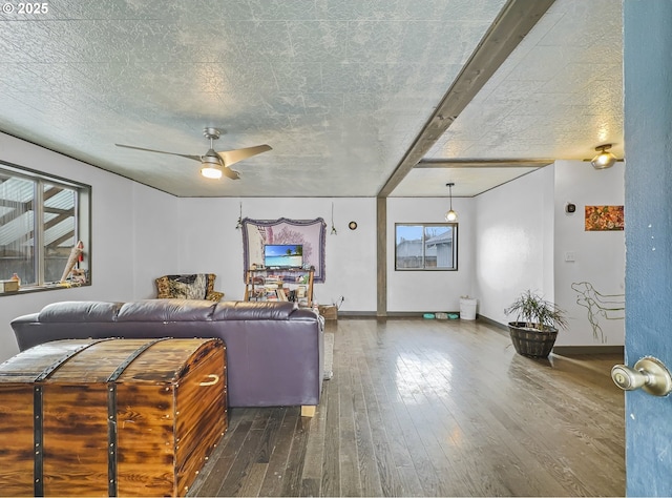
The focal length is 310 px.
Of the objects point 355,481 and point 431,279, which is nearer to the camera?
point 355,481

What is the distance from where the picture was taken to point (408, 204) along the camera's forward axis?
21.5 feet

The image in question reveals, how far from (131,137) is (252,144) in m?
1.21

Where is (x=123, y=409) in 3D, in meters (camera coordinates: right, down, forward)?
(-1.13, 0.85, 1.63)

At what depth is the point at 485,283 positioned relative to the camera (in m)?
5.96

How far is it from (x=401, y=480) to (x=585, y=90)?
2.98m

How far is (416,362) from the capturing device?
3711 mm

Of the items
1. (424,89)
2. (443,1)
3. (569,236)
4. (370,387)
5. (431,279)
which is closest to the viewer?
(443,1)

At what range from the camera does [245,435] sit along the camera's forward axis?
7.43 ft

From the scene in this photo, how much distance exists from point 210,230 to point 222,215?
0.40 metres

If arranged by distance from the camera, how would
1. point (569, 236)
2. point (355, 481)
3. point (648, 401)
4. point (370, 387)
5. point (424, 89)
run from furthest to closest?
point (569, 236) → point (370, 387) → point (424, 89) → point (355, 481) → point (648, 401)

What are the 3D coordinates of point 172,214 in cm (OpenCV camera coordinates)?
(-333, -70, 630)

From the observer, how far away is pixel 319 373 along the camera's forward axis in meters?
2.49

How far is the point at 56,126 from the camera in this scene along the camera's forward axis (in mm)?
2965

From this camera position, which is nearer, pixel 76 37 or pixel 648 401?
pixel 648 401

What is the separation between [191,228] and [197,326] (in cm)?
480

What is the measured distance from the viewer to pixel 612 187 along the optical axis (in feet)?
13.3

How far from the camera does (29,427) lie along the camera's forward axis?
1.63 m

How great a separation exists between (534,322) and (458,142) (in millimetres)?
2582

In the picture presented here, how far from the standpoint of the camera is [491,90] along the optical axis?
2303 mm

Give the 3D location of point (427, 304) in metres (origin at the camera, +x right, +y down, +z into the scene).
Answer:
(1.93, 1.16, 6.48)

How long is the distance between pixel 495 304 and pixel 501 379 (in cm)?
268
